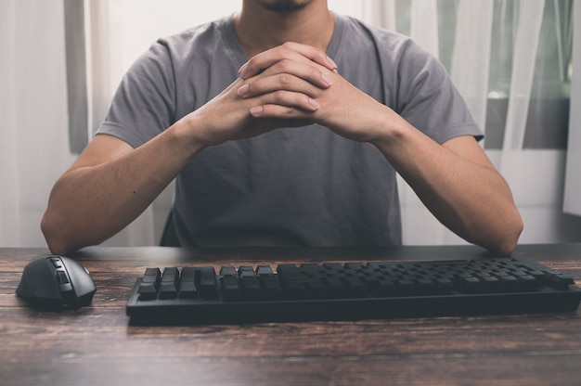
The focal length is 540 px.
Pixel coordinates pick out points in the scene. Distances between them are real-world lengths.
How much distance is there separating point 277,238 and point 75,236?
412 millimetres

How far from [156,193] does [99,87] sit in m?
0.77

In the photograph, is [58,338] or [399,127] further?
[399,127]

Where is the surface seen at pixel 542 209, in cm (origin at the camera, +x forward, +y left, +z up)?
(180, -84, -5)

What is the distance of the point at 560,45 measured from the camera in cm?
177

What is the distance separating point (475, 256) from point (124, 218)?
62cm

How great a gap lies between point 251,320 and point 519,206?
4.91ft

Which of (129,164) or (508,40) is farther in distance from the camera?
(508,40)

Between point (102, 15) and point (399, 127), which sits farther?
point (102, 15)

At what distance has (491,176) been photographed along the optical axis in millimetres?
1014

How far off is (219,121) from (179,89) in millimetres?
352

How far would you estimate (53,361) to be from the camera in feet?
1.42

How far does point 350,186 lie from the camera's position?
123 cm

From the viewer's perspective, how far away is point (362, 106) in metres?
0.89

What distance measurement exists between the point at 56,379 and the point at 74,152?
1.33 metres

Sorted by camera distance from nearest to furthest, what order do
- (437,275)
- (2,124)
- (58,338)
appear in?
(58,338) → (437,275) → (2,124)

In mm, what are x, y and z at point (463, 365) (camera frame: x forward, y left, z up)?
(427, -137, -136)

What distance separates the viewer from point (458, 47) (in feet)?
5.52

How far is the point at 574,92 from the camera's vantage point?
67.1 inches

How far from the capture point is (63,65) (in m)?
1.57

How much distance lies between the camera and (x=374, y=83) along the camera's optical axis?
121 cm

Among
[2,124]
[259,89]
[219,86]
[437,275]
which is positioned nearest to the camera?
[437,275]

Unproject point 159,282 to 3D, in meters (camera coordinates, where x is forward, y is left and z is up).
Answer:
(0.57, 0.14, -0.09)
